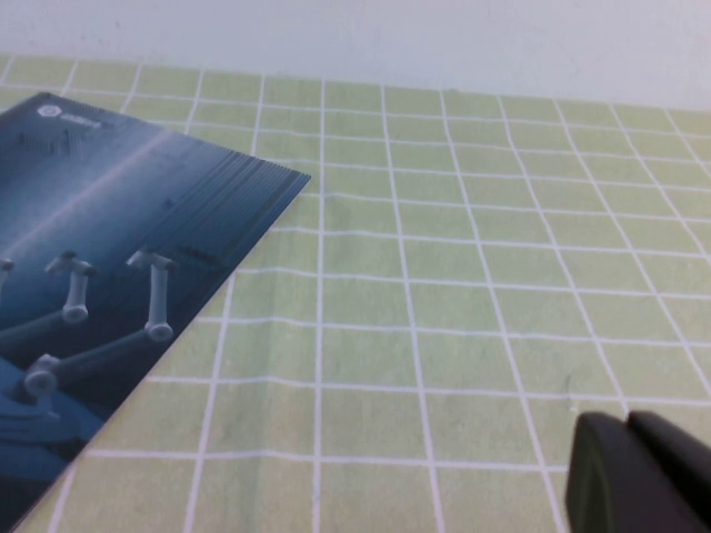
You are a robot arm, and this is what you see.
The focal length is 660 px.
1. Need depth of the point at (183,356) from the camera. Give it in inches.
Estimated at 12.3 inches.
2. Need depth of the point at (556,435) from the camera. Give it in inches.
Estimated at 11.8 inches.
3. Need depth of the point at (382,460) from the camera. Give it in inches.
Estimated at 11.0 inches.
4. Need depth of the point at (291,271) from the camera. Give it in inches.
Estimated at 14.4 inches.
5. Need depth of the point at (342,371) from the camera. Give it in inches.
Estimated at 12.4 inches.
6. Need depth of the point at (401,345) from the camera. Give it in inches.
Estimated at 13.0 inches.
